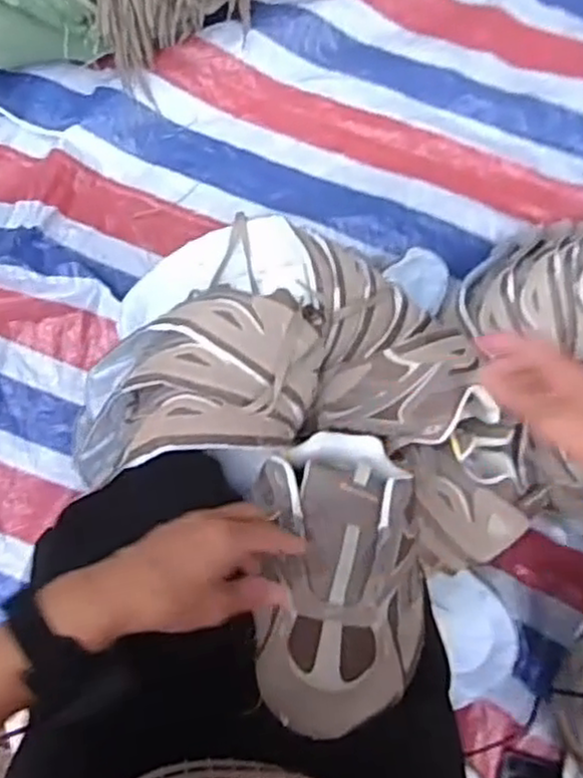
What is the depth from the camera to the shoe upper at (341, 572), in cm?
56.5
